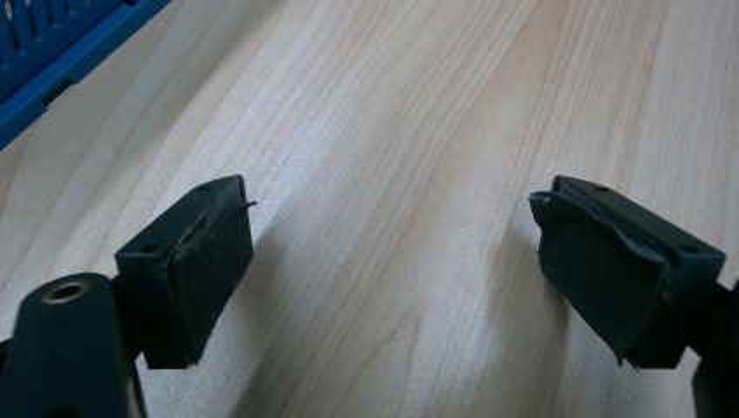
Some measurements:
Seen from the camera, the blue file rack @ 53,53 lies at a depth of 121 millimeters.
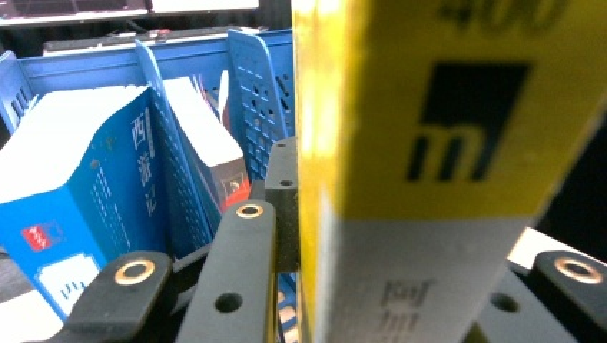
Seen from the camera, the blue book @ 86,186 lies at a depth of 141 millimeters.
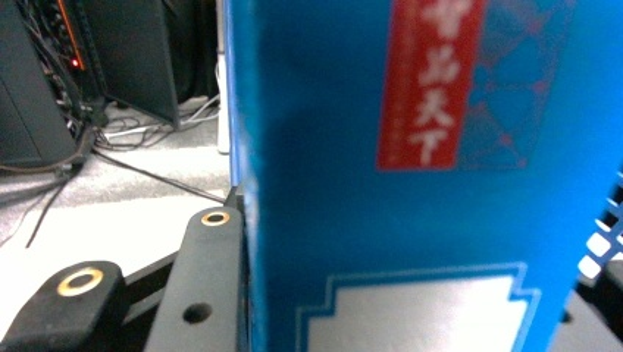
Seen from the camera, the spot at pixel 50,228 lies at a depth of 1127 millimeters.
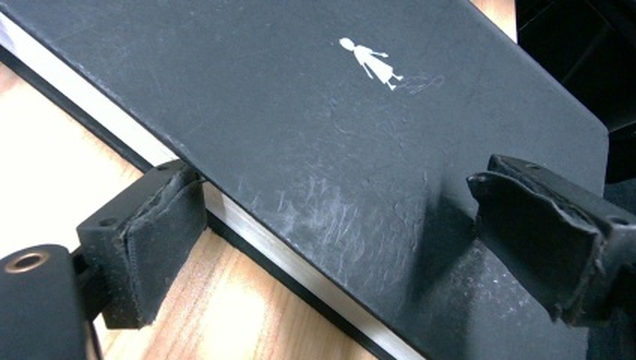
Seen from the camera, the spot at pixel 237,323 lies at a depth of 99 millimeters.
